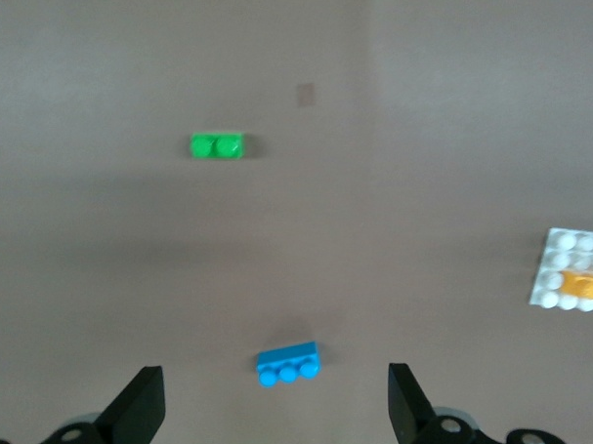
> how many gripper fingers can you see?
Two gripper fingers are visible.
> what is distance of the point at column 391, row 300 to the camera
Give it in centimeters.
Roughly 59.2 centimeters.
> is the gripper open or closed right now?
open
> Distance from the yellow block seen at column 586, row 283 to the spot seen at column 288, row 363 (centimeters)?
Roughly 45.2 centimeters.
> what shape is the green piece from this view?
It's a small rectangle with rounded studs.
